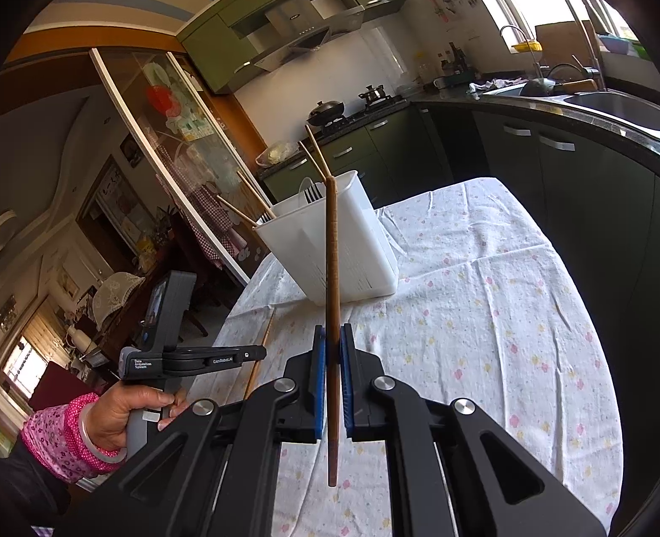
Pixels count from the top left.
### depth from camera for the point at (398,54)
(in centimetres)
That's 164.6 cm.

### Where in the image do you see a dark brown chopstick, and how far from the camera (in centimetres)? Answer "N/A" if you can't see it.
(332,247), 13.1 cm

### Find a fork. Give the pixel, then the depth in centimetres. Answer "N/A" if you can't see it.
(313,192), 31.2 cm

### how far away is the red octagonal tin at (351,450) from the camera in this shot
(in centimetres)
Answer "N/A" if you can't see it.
N/A

